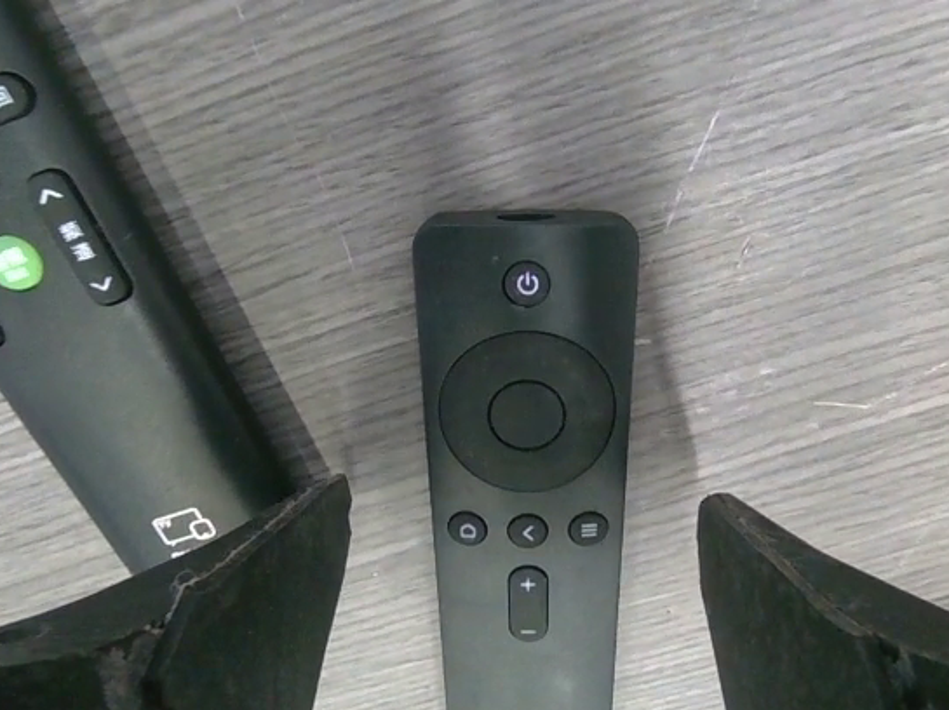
the remote control near (523, 274) offset left or right = right: 0.1 cm
